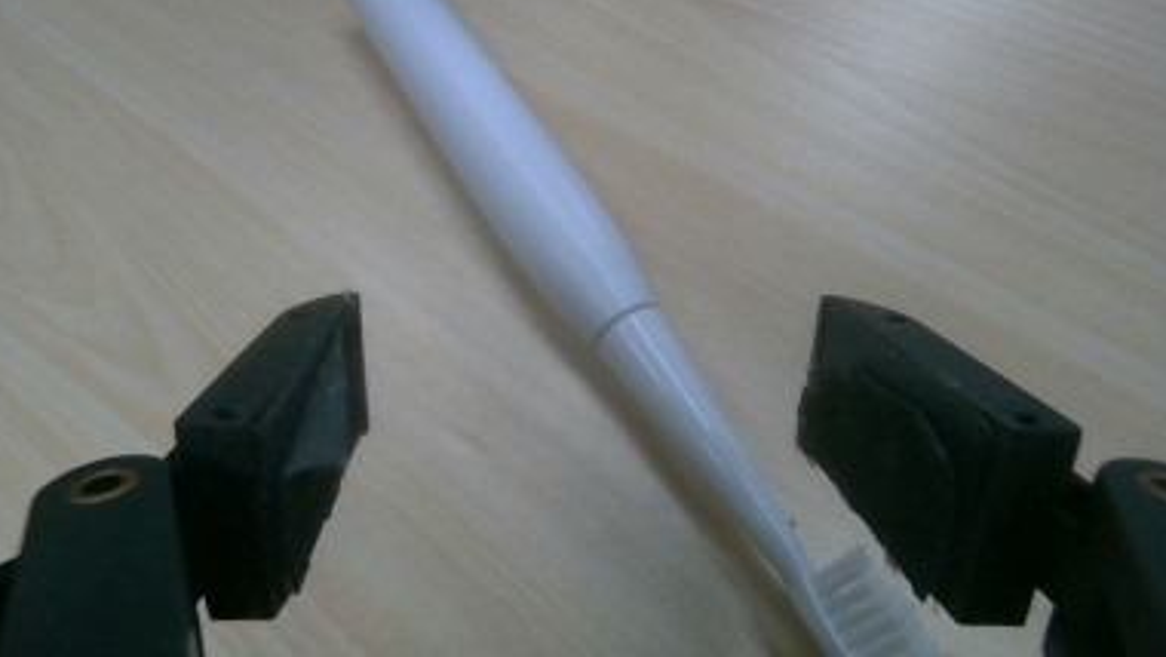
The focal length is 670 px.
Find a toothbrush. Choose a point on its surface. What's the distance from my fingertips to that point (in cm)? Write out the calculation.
Where the fingertips would meet: pixel (576, 327), depth: about 11.2 cm
Toothbrush: pixel (526, 188), depth: about 16.1 cm
Ahead = object depth - fingertip depth = 16.1 - 11.2 = 4.9 cm
Right of the fingertips: about -0.8 cm
Down from the fingertips: about -3.1 cm
Total distance = sqrt(ahead^2 + right^2 + down^2) = sqrt(4.9^2 + (-0.8)^2 + (-3.1)^2) = 5.9 cm
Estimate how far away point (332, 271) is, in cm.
17.3
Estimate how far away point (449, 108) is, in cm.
17.7
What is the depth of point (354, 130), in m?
0.199
